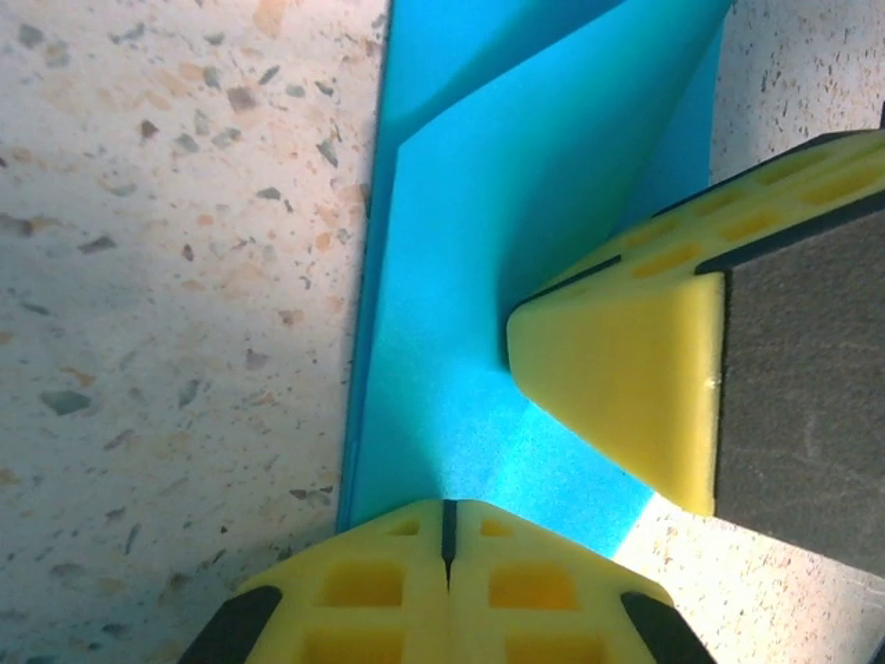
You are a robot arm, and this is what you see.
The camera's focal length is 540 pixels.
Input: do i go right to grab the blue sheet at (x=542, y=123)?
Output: Yes
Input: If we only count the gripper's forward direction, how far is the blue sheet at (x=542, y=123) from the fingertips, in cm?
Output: Something like 3 cm.
